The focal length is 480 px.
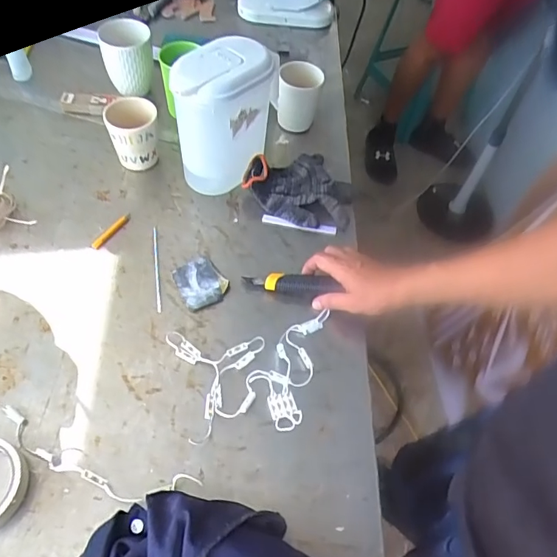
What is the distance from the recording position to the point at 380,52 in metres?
2.003

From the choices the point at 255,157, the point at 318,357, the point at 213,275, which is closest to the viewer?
the point at 318,357

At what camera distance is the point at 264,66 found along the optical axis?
2.065 ft

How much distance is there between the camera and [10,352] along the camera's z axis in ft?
1.891

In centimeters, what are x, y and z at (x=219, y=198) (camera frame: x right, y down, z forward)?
(-9.1, -12.4, 74.9)

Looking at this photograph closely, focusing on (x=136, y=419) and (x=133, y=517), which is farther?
(x=136, y=419)

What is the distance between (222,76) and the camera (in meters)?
0.610

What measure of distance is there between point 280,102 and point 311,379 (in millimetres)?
481

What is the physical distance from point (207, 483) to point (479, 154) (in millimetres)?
1365

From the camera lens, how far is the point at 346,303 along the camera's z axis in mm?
595

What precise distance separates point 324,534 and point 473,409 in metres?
0.844

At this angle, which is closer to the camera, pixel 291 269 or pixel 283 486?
pixel 283 486

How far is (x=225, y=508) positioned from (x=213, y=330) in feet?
0.698

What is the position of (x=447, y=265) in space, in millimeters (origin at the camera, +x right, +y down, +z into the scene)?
(184, -14, 527)

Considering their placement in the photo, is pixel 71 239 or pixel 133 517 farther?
pixel 71 239

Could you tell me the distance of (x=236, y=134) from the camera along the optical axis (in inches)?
26.41

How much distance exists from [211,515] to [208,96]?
467mm

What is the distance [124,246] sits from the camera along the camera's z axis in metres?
0.680

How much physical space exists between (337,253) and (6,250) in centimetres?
45.6

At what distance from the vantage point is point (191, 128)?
2.141 feet

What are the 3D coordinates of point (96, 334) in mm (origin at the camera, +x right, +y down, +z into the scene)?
(-225, 69, 597)

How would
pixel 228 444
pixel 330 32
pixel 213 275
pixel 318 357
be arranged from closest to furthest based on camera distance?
pixel 228 444
pixel 318 357
pixel 213 275
pixel 330 32

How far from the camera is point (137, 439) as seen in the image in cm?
52.7
